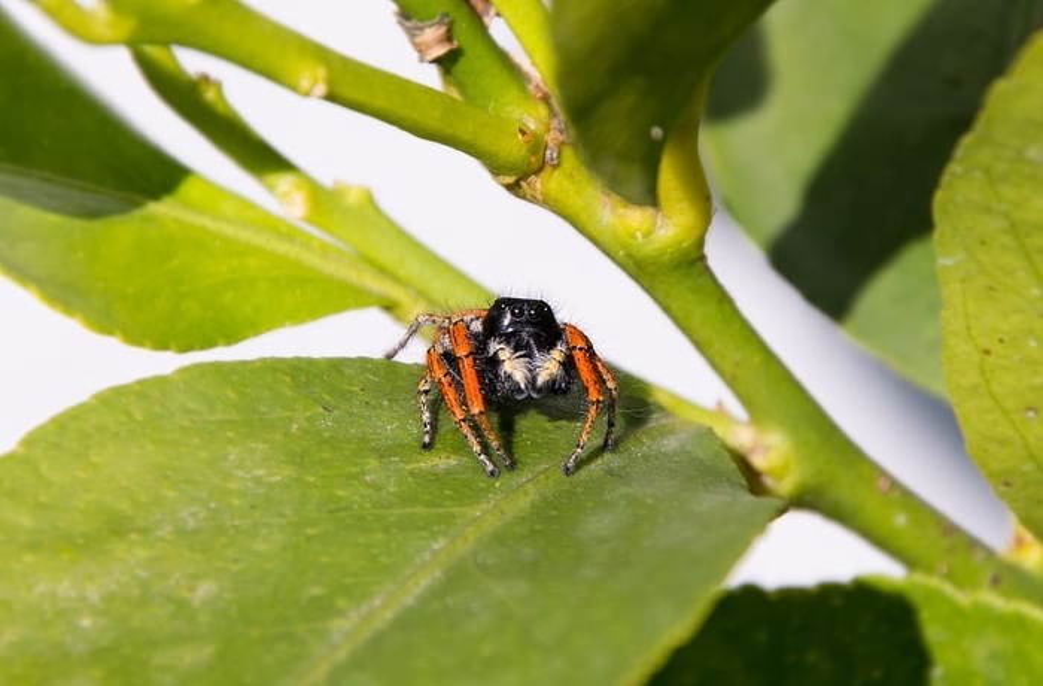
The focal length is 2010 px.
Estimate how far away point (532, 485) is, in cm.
9.5
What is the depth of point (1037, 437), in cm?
9.8
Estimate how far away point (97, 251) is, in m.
0.103
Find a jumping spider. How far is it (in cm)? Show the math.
Location: (510, 370)
Edges: (385, 355), (614, 385)
Apparent span = √((614 - 385)² + (385 - 355)²) = 231 px
Actual span ≈ 1.3 cm
Distance from the camera = focal length · actual span / apparent span = 2010 · 1.3 / 231 = 11.3 cm
